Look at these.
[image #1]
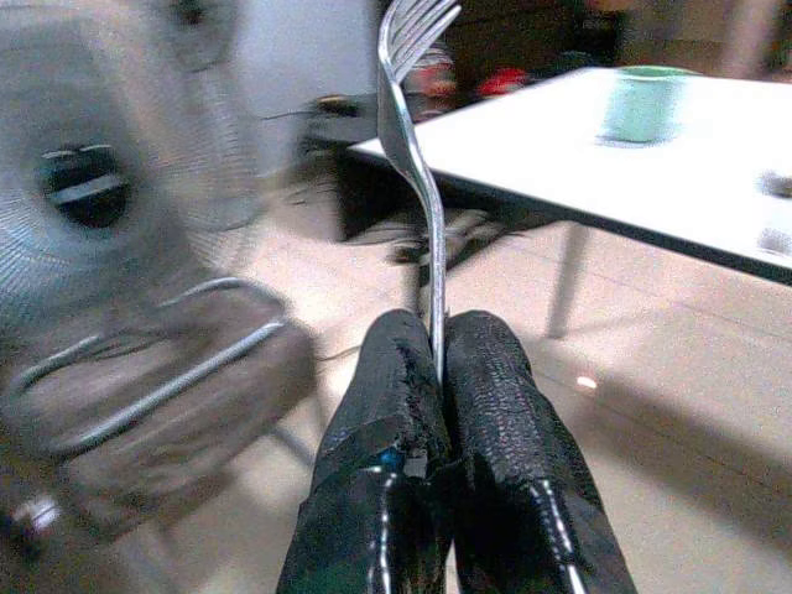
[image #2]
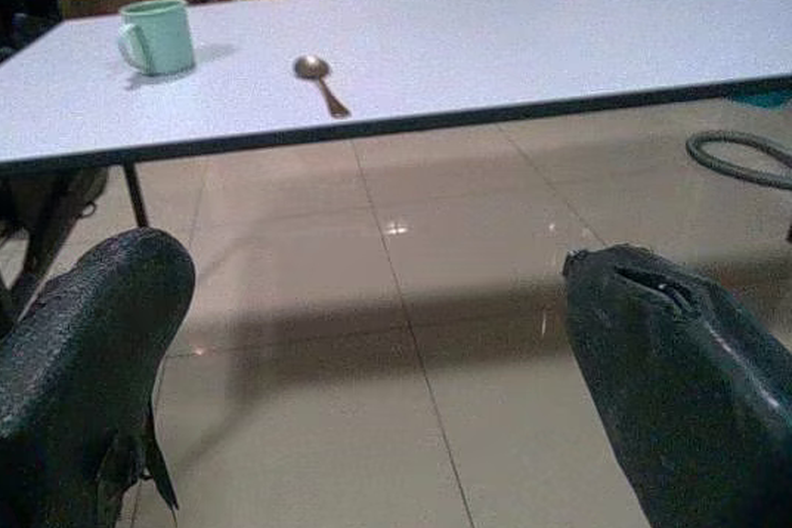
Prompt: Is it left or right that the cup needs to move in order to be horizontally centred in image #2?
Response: right

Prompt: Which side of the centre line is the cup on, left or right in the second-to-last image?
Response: right

